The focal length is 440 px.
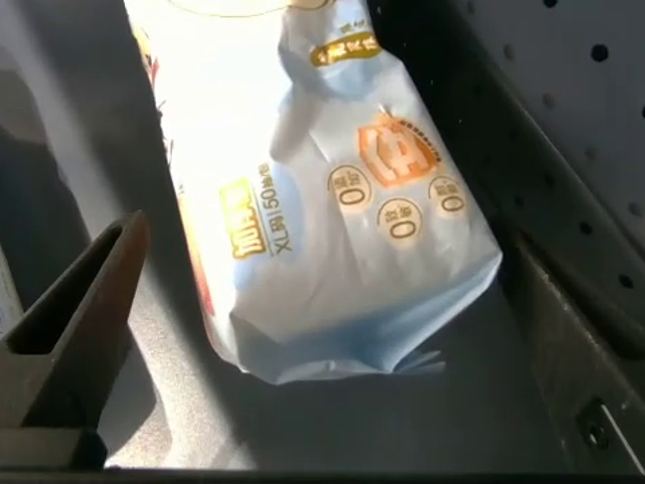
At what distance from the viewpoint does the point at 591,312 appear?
0.093 metres

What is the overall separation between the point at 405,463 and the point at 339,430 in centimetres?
2.9

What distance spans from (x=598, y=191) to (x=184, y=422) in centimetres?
18.5

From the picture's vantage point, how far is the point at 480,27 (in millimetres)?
186

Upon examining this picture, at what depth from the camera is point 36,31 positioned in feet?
0.715

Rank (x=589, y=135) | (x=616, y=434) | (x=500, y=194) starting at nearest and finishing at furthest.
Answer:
(x=616, y=434) → (x=589, y=135) → (x=500, y=194)

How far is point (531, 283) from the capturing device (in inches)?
4.20

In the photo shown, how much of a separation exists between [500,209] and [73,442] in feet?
0.677

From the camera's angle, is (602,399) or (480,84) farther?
(480,84)

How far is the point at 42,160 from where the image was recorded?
19.9cm

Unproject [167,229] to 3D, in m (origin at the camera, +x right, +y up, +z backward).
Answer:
(-0.071, 0.006, -0.196)

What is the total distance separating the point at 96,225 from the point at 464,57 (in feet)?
0.596

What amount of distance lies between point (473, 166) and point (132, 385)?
0.187 meters

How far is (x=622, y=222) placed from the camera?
0.171 metres

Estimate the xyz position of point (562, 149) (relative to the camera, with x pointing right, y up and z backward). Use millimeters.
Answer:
(92, 36, -178)

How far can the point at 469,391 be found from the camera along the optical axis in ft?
0.647

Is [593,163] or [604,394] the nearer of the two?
[604,394]

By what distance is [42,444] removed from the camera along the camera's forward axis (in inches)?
2.31

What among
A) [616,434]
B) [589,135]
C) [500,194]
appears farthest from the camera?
[500,194]

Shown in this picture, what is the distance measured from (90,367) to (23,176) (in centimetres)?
15.6

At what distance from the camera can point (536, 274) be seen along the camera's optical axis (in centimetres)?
10.4

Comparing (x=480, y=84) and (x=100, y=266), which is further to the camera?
(x=480, y=84)

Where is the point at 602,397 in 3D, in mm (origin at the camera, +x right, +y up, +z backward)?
(50, -28, -84)
